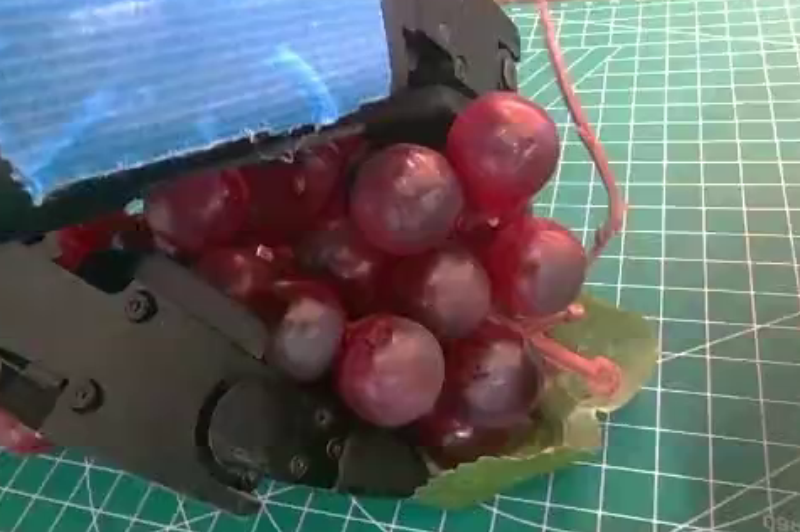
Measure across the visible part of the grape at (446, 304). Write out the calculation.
True size: about 1.5 cm
Opposite edges: (430, 253), (456, 337)
Apparent size = sqrt((456 - 430)^2 + (337 - 253)^2) = 88 px
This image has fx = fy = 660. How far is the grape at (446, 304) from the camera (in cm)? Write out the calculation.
Distance from the camera = focal length * true size / apparent size = 660 * 1.5 / 88 = 11.2 cm
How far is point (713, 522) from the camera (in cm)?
11.6
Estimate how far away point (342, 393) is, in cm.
10.2
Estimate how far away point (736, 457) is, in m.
0.12
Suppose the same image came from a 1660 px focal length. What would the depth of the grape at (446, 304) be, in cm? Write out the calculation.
Distance from the camera = focal length * true size / apparent size = 1660 * 1.5 / 88 = 28.3 cm
